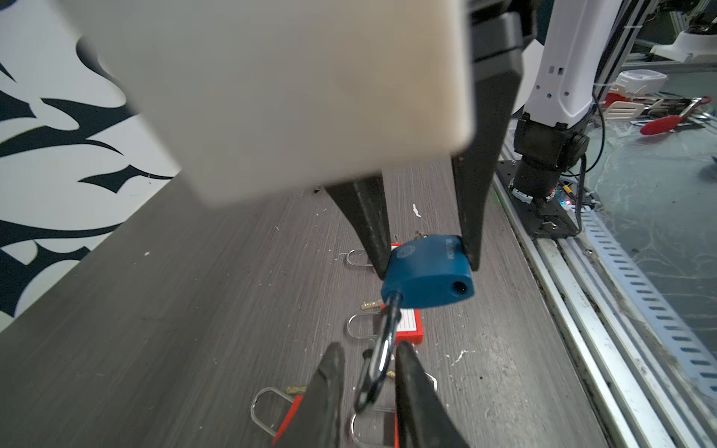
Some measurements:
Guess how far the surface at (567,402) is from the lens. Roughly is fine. 10 inches
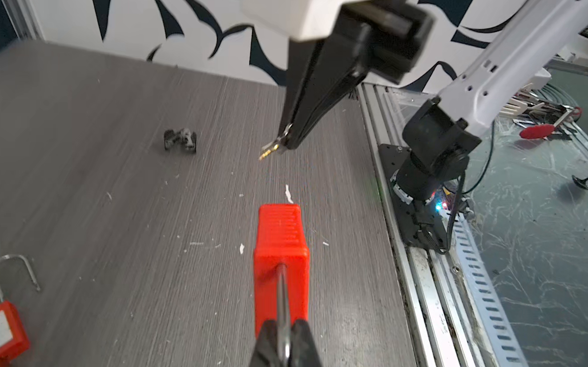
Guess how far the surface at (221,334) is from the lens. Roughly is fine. 13 inches
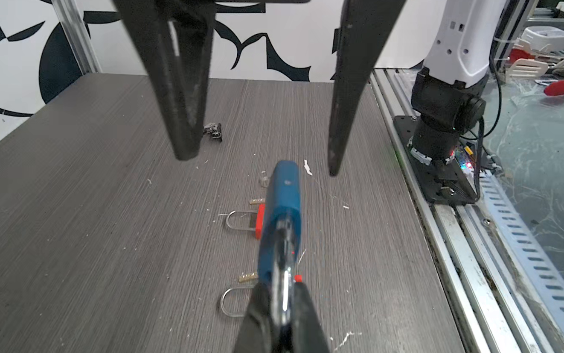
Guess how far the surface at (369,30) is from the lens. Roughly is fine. 3 inches
